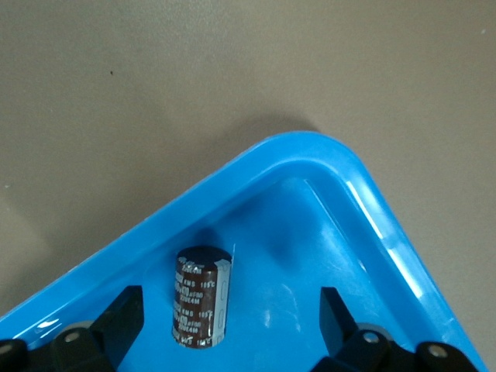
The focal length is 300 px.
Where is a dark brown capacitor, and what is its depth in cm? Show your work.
Pixel: (202, 296)
Opposite edges: (198, 349), (204, 247)
Size in the image = √((204 − 198)² + (349 − 247)²) = 102 px
Physical size ≈ 5.2 cm
Distance from the camera = focal length × physical size / size in the image = 300 × 5.2 / 102 = 15.3 cm
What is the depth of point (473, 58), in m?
0.154
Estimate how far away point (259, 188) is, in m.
0.164
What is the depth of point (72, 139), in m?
0.164
